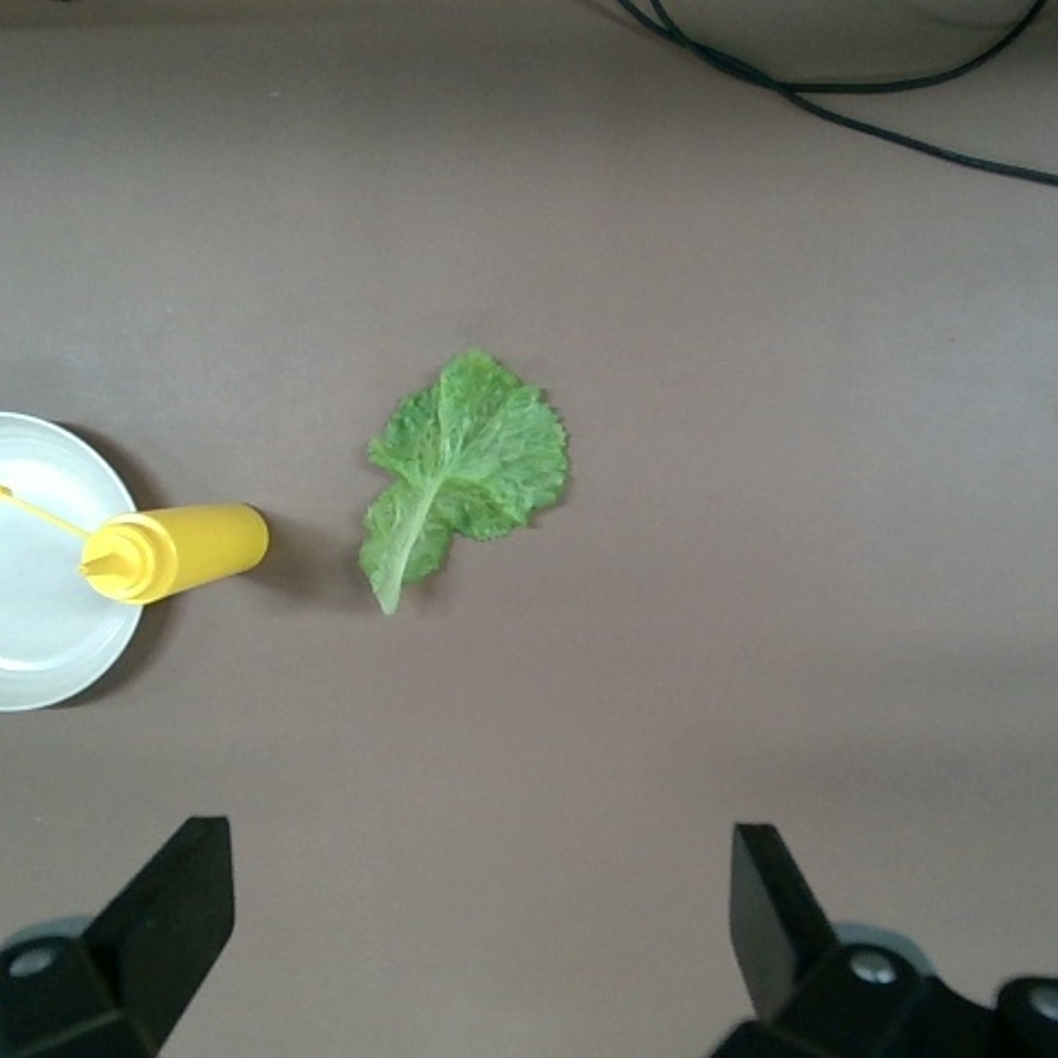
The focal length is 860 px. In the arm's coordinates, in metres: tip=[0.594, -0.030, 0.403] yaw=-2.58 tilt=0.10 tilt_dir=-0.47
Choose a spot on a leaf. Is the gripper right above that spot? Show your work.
Leaf: at (474, 452)
Where the gripper would land: (555, 603)
Gap right in the image ≈ -0.050 m
Gap up in the image ≈ 0.100 m
Image right, in the arm's axes = (cos(yaw), sin(yaw)) = (cos(-2.58), sin(-2.58)) = (-0.846, -0.533)
Image up, in the arm's axes = (-sin(yaw), cos(yaw)) = (0.533, -0.846)
Move = gap right × image right + gap up × image up = -0.050 × (-0.846, -0.533) + 0.100 × (0.533, -0.846) = (0.096, -0.058) m
Target = tip + move = (0.594, -0.030) + (0.096, -0.058) = (0.690, -0.088) m
Length of the move = √(0.096² + (-0.058)²) = 0.112 m
Lined up (within 0.02 m)? 0.112 ≥ 0.02, so no
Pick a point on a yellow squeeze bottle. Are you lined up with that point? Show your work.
Yellow squeeze bottle: at (146, 556)
Where the gripper would land: (555, 603)
Gap right in the image ≈ -0.200 m
Gap up in the image ≈ 0.043 m
Image right, in the arm's axes = (cos(yaw), sin(yaw)) = (cos(-2.58), sin(-2.58)) = (-0.846, -0.533)
Image up, in the arm's axes = (-sin(yaw), cos(yaw)) = (0.533, -0.846)
Move = gap right × image right + gap up × image up = -0.200 × (-0.846, -0.533) + 0.043 × (0.533, -0.846) = (0.192, 0.070) m
Target = tip + move = (0.594, -0.030) + (0.192, 0.070) = (0.786, 0.040) m
Length of the move = √(0.192² + 0.070²) = 0.204 m
Lined up (within 0.02 m)? 0.204 ≥ 0.02, so no
